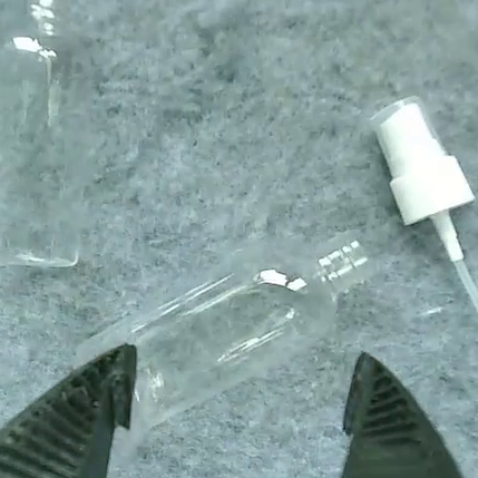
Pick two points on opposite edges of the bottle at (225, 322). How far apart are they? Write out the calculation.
True span ≈ 4.3 cm
Edges: (203, 283), (255, 375)
Span in pixels = √((255 − 203)² + (375 − 283)²) = 106 px
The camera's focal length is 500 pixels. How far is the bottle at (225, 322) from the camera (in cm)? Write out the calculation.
Distance = focal length × true span / span in pixels = 500 × 4.3 / 106 = 20.3 cm
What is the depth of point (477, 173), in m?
0.181
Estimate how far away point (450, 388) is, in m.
0.186
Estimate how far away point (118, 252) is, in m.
0.218
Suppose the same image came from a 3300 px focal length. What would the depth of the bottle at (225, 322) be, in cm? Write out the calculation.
Distance = focal length × true span / span in pixels = 3300 × 4.3 / 106 = 133.9 cm
